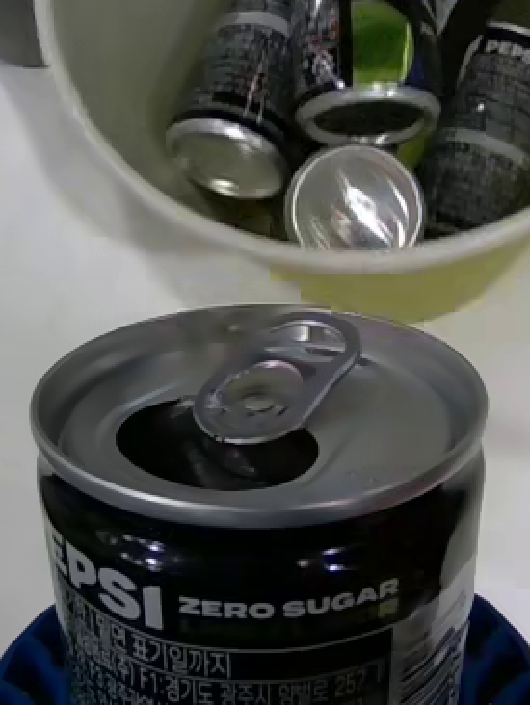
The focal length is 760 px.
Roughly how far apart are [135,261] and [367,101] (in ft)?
0.759

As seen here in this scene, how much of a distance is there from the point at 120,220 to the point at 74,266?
4.1 centimetres

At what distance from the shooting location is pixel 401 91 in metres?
0.263

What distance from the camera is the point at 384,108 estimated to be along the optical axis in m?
0.268

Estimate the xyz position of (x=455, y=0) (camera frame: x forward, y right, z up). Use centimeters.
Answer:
(29.0, 7.3, 13.6)

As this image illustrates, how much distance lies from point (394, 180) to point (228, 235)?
0.267 feet

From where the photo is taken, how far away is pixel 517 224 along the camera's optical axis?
20.2 centimetres

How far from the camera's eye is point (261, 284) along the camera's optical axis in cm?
44.5

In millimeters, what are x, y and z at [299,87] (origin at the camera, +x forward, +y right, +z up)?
(276, 13, 97)

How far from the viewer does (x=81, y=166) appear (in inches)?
18.86

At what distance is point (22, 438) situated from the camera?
17.99 inches

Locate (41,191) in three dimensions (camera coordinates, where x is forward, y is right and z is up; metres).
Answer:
(0.482, -0.143, 0.103)

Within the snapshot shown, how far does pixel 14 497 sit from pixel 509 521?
28.3 centimetres

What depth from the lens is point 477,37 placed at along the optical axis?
0.297 meters

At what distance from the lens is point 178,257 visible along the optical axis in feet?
1.501

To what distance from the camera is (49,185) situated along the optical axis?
0.481m
